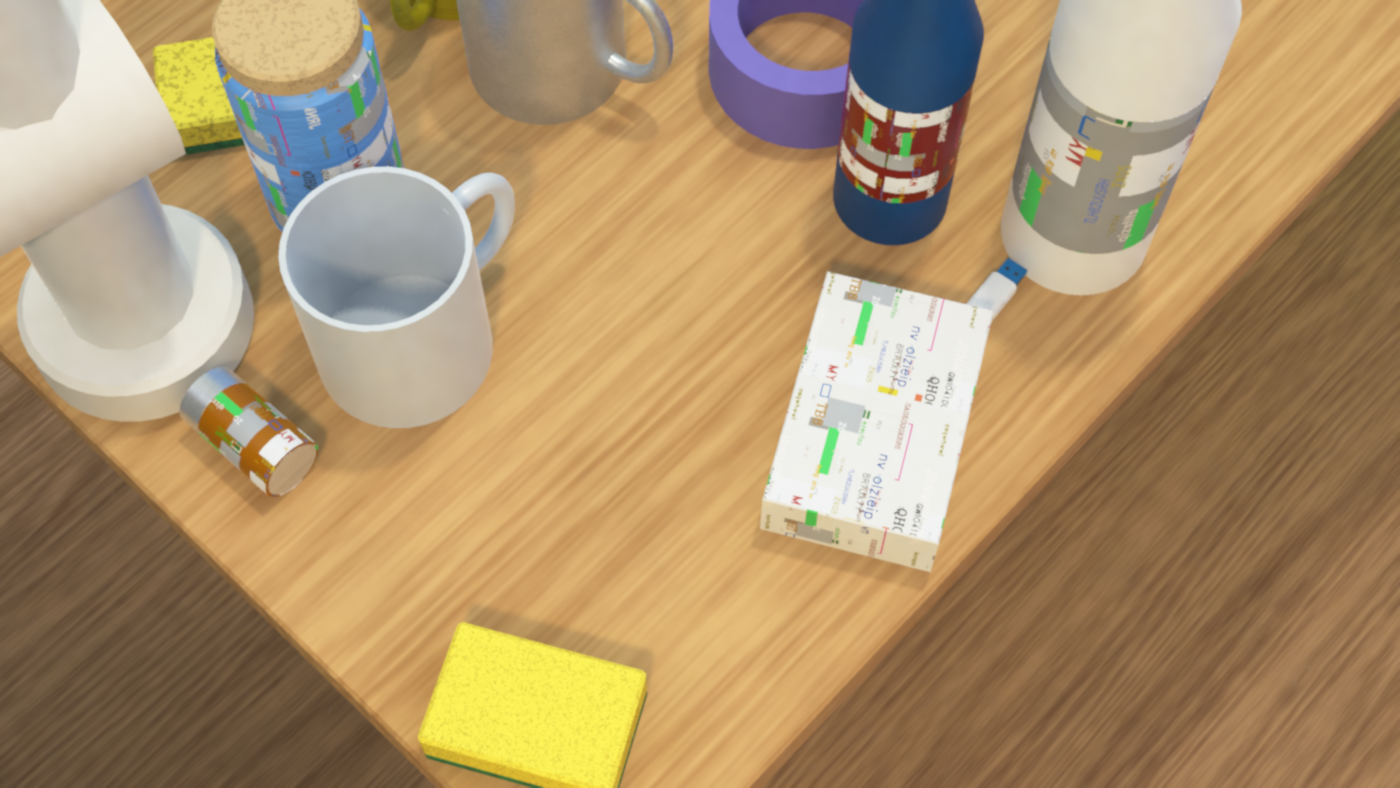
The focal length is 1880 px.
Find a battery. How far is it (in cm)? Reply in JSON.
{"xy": [248, 431], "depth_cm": 88.2}
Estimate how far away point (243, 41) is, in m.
0.842
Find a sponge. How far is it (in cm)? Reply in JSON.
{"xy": [532, 712], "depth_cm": 82.5}
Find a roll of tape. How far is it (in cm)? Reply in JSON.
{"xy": [770, 86], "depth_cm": 95.4}
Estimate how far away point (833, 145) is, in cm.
99.5
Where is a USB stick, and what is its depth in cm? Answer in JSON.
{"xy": [999, 287], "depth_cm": 94.5}
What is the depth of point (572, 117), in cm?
100.0
